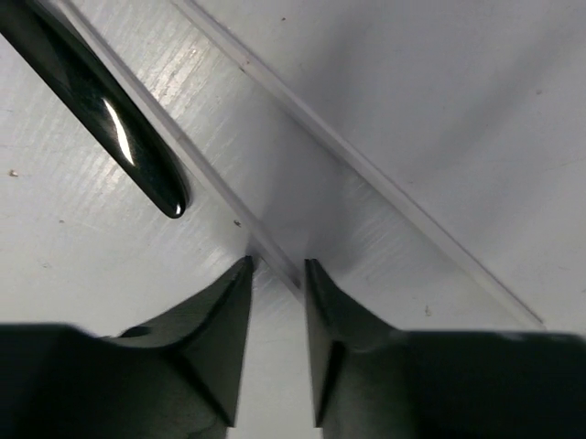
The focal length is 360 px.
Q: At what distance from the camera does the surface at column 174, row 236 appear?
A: ~143 mm
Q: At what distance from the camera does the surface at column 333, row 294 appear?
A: ~100 mm
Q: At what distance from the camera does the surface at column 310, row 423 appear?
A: ~206 mm
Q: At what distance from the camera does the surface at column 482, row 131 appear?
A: ~125 mm
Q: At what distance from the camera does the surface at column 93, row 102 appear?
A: ~113 mm
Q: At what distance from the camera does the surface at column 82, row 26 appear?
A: ~106 mm
